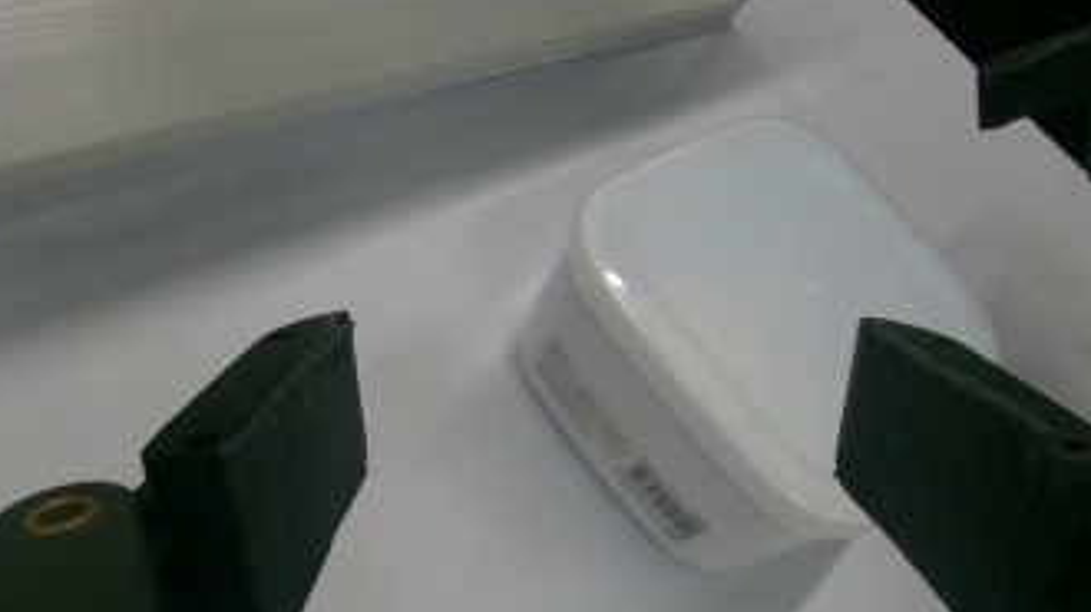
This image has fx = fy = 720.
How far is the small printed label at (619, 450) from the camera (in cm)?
20.2
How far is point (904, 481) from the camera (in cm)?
9.4
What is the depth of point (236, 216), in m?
0.217
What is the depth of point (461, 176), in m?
0.260
